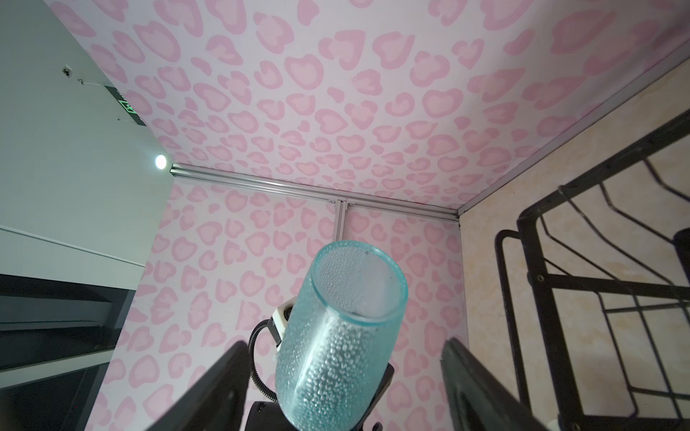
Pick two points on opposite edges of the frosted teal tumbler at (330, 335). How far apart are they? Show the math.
Physical span ≈ 6.3 cm
Opposite edges: (289, 320), (388, 358)
Span in the image = √((388 − 289)² + (358 − 320)²) = 106 px
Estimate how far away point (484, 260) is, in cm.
64.0
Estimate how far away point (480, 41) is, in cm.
36.1
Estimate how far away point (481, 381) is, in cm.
7.0
